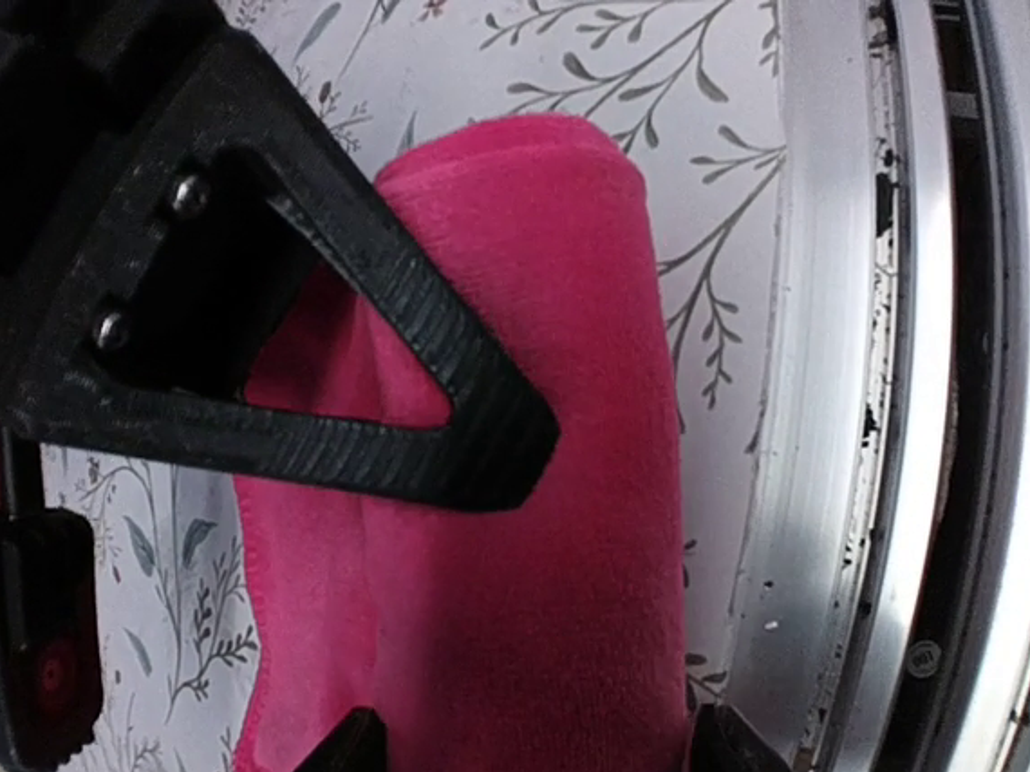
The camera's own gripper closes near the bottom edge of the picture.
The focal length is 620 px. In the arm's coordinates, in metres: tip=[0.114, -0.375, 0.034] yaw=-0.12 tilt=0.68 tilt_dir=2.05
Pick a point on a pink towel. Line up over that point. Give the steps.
Pink towel: at (524, 655)
Where the gripper would land: (543, 736)
Gap right in the image ≈ 0.005 m (measured parallel to the ground, though from here the point appears left of the landing spot)
Gap up in the image ≈ 0.019 m
Image right, in the arm's axes = (cos(yaw), sin(yaw)) = (cos(-0.12), sin(-0.12)) = (0.993, -0.120)
Image up, in the arm's axes = (-sin(yaw), cos(yaw)) = (0.120, 0.993)
Move = gap right × image right + gap up × image up = 0.005 × (0.993, -0.120) + 0.019 × (0.120, 0.993) = (0.007, 0.018) m
New position = tip + move = (0.114, -0.375) + (0.007, 0.018) = (0.121, -0.357) m
Length of the move = √(0.007² + 0.018²) = 0.019 m
Already lined up (within 0.02 m)? 0.019 < 0.02, so yes
